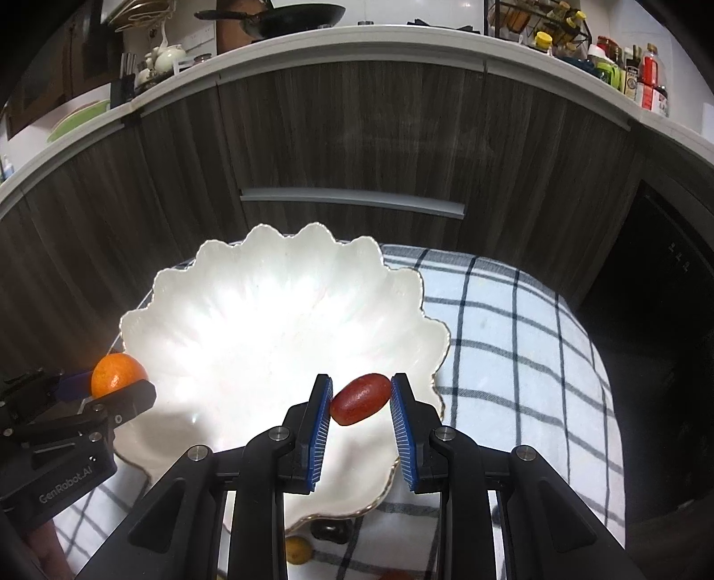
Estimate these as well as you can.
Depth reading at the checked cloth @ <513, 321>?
269 millimeters.
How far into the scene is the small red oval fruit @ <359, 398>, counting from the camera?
110 millimeters.
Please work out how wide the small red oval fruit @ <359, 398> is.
17 millimeters.
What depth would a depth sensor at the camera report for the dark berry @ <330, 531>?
135 millimeters.
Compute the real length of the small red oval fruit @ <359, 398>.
30 millimeters.
